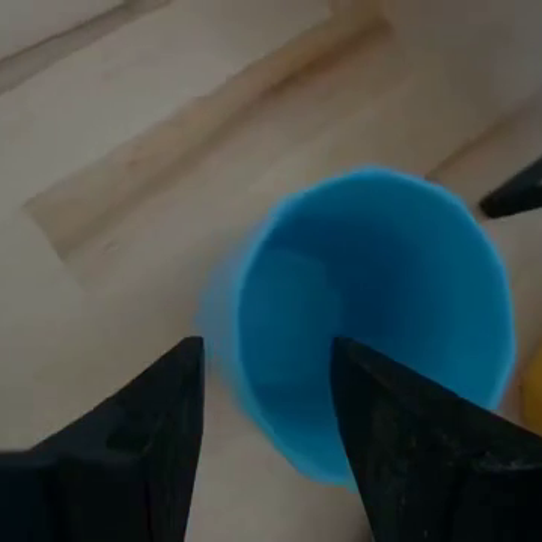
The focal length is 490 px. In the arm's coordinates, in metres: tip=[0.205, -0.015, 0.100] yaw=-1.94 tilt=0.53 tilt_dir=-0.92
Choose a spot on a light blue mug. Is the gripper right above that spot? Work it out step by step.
Light blue mug: at (368, 265)
Where the gripper would land: (181, 341)
Error right in the picture ~ 0.067 m
Error up in the picture ~ 0.031 m
Picture right, in the arm's axes = (cos(yaw), sin(yaw)) = (cos(-1.94), sin(-1.94)) = (-0.361, -0.933)
Picture up, in the arm's axes = (-sin(yaw), cos(yaw)) = (0.933, -0.361)
Move = error right * picture right + error up * picture up = 0.067 * (-0.361, -0.933) + 0.031 * (0.933, -0.361) = (0.005, -0.074) m
Goal = tip + move = (0.205, -0.015) + (0.005, -0.074) = (0.210, -0.089) m
Distance to move = sqrt(0.005**2 + (-0.074)**2) = 0.074 m
Lined up (within 0.02 m)? 0.074 >= 0.02, so no
